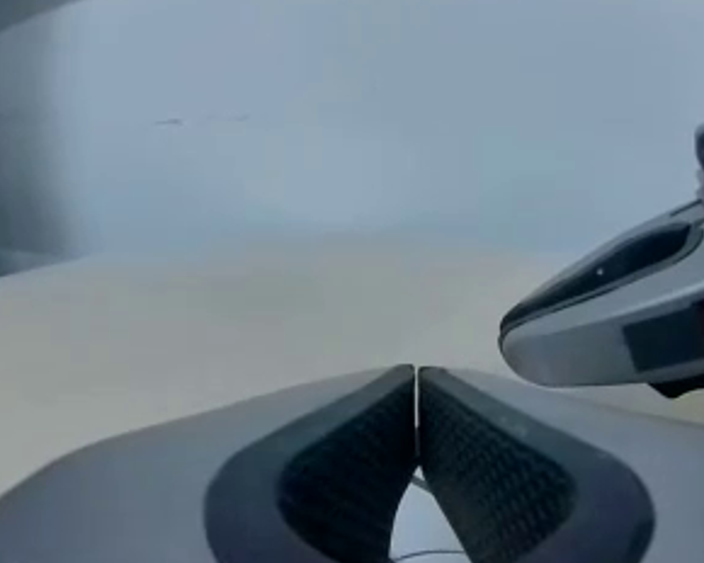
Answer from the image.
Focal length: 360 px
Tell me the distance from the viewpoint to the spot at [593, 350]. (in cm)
10.9 cm
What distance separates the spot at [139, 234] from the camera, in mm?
797 mm
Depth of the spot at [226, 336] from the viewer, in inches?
13.7 in
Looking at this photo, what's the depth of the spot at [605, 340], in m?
0.105 m
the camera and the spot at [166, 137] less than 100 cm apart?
yes
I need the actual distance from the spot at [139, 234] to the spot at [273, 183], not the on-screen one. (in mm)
360 mm
